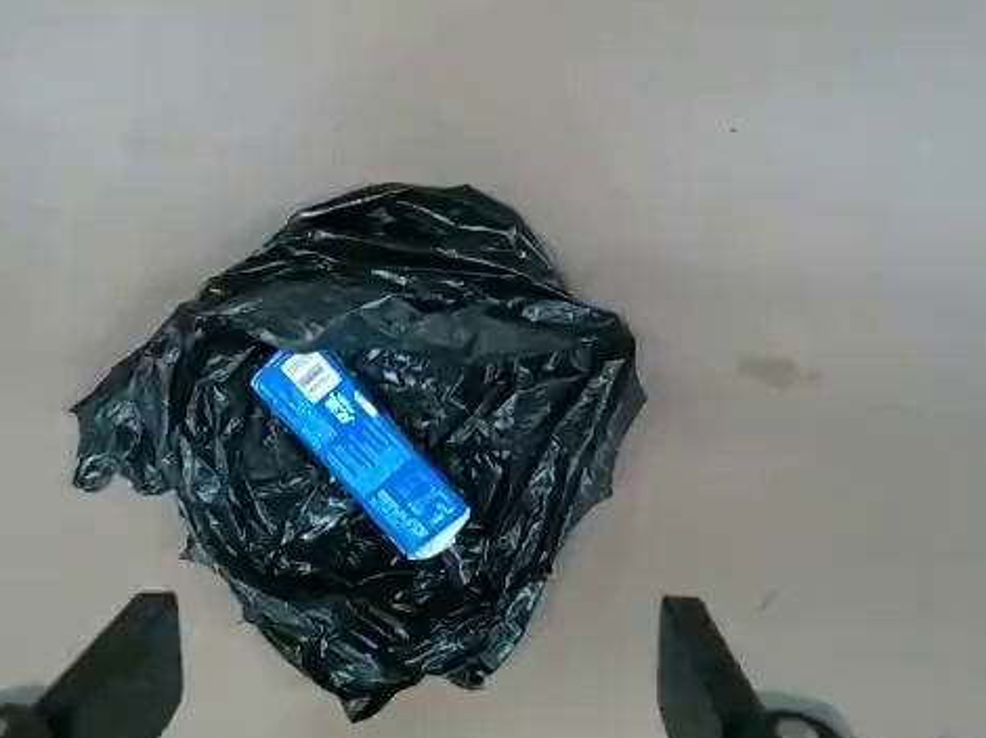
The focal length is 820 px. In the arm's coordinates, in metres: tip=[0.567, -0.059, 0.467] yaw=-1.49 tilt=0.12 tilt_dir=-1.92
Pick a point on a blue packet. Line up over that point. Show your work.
Blue packet: at (311, 395)
Going straight down, the gripper lands at: (399, 335)
Offset right in the picture ≈ -0.060 m
Offset up in the picture ≈ -0.054 m
Picture right, in the arm's axes = (cos(yaw), sin(yaw)) = (cos(-1.49), sin(-1.49)) = (0.081, -0.997)
Picture up, in the arm's axes = (-sin(yaw), cos(yaw)) = (0.997, 0.081)
Move = offset right × picture right + offset up × picture up = -0.060 × (0.081, -0.997) + (-0.054) × (0.997, 0.081) = (-0.059, 0.055) m
Goal = tip + move = (0.567, -0.059) + (-0.059, 0.055) = (0.508, -0.004) m
Length of the move = √((-0.059)² + 0.055²) = 0.081 m
Lined up before moving (within 0.02 m)? 0.081 ≥ 0.02, so no
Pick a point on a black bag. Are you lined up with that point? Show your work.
Black bag: at (429, 286)
Going straight down, the gripper lands at: (399, 335)
Offset right in the picture ≈ 0.022 m
Offset up in the picture ≈ 0.016 m
Picture right, in the arm's axes = (cos(yaw), sin(yaw)) = (cos(-1.49), sin(-1.49)) = (0.081, -0.997)
Picture up, in the arm's axes = (-sin(yaw), cos(yaw)) = (0.997, 0.081)
Move = offset right × picture right + offset up × picture up = 0.022 × (0.081, -0.997) + 0.016 × (0.997, 0.081) = (0.018, -0.021) m
Goal = tip + move = (0.567, -0.059) + (0.018, -0.021) = (0.585, -0.080) m
Length of the move = √(0.018² + (-0.021)²) = 0.028 m
Lined up (within 0.02 m)? 0.028 ≥ 0.02, so no
